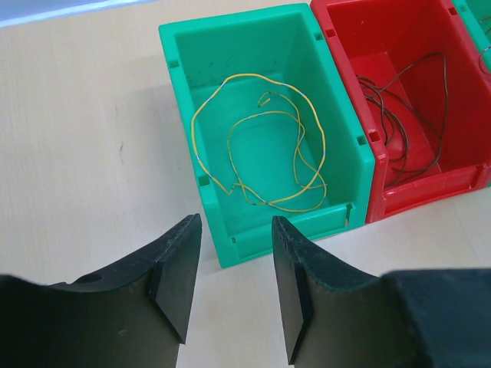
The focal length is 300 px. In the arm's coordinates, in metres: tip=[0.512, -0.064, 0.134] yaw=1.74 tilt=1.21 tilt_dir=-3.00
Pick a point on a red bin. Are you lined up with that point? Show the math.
Red bin: pixel (377, 37)
Where the gripper would land, going straight down: (233, 241)
Gap right in the picture ≈ 0.141 m
Gap up in the picture ≈ 0.201 m
Picture right, in the arm's axes = (cos(yaw), sin(yaw)) = (cos(1.74), sin(1.74)) = (-0.168, 0.986)
Picture up, in the arm's axes = (-sin(yaw), cos(yaw)) = (-0.986, -0.168)
Move = gap right × picture right + gap up × picture up = 0.141 × (-0.168, 0.986) + 0.201 × (-0.986, -0.168) = (-0.222, 0.105) m
New position = tip + move = (0.512, -0.064) + (-0.222, 0.105) = (0.290, 0.041) m
Length of the move = √((-0.222)² + 0.105²) = 0.246 m
Lined up (within 0.02 m)? 0.246 ≥ 0.02, so no
